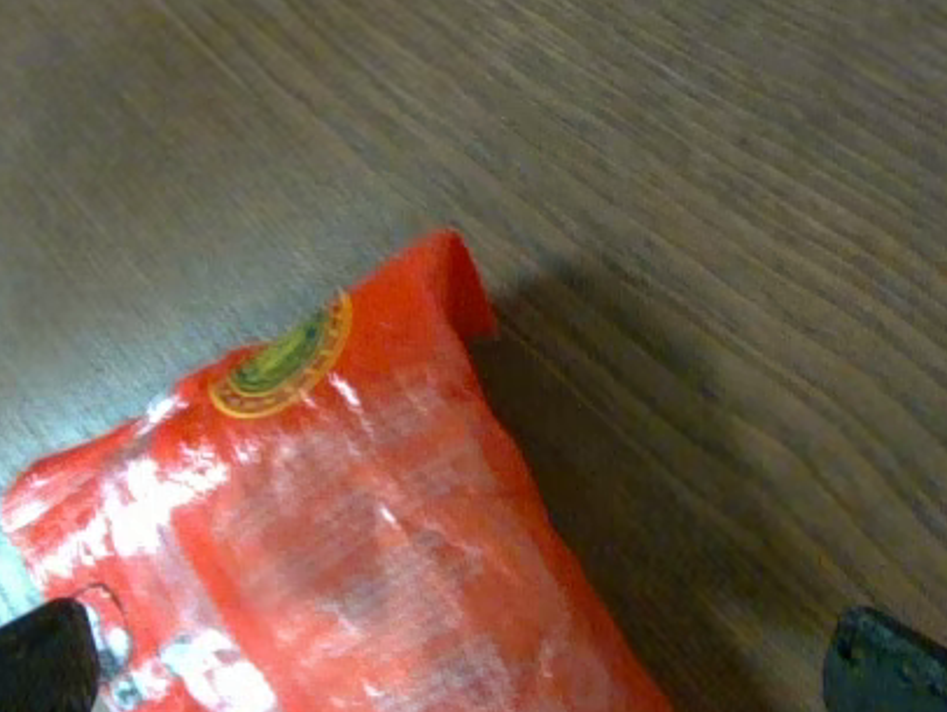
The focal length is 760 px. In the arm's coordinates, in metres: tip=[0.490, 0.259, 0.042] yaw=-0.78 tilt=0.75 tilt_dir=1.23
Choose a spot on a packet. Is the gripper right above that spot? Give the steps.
Packet: at (348, 559)
Spot straight below the gripper: (482, 636)
Gap right in the picture ~ -0.020 m
Gap up in the picture ~ 0.010 m
Picture right, in the arm's axes = (cos(yaw), sin(yaw)) = (cos(-0.78), sin(-0.78)) = (0.711, -0.703)
Picture up, in the arm's axes = (-sin(yaw), cos(yaw)) = (0.703, 0.711)
Move = gap right * picture right + gap up * picture up = -0.020 * (0.711, -0.703) + 0.010 * (0.703, 0.711) = (-0.007, 0.021) m
Target = tip + move = (0.490, 0.259) + (-0.007, 0.021) = (0.483, 0.280) m
Distance to move = sqrt((-0.007)**2 + 0.021**2) = 0.022 m
Lined up (within 0.02 m)? 0.022 >= 0.02, so no
